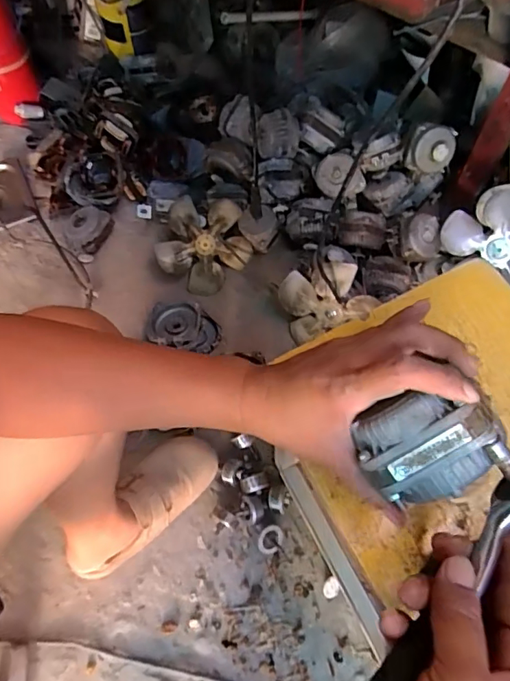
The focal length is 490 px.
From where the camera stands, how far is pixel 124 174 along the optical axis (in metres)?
0.969

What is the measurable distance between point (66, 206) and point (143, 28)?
522 millimetres

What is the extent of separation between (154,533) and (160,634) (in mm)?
130

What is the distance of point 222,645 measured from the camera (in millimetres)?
704

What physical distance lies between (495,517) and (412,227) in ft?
2.128

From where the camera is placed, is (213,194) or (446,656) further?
(213,194)

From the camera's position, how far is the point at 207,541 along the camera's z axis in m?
0.758

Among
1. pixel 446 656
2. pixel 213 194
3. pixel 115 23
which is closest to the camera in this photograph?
pixel 446 656

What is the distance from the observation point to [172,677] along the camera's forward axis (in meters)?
0.687

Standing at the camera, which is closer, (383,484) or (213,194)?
(383,484)

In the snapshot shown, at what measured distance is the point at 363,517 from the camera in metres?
0.366

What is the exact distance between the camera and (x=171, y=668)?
69.2 centimetres

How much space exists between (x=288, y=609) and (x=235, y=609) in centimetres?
7.5

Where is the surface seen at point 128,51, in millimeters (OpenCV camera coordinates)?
(-314, -714, 1170)

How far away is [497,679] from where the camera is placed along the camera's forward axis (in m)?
0.223

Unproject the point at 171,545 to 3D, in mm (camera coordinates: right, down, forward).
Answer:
(-124, 303, 756)

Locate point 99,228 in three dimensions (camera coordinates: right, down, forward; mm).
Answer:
(-311, -224, 966)

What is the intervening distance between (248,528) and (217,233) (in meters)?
0.515

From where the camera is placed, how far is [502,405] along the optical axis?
1.296 feet

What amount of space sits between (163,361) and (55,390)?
0.072 meters

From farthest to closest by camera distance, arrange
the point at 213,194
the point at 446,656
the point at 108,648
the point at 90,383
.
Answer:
the point at 213,194 → the point at 108,648 → the point at 90,383 → the point at 446,656

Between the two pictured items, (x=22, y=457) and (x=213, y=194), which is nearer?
(x=22, y=457)

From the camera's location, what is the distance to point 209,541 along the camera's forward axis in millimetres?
759
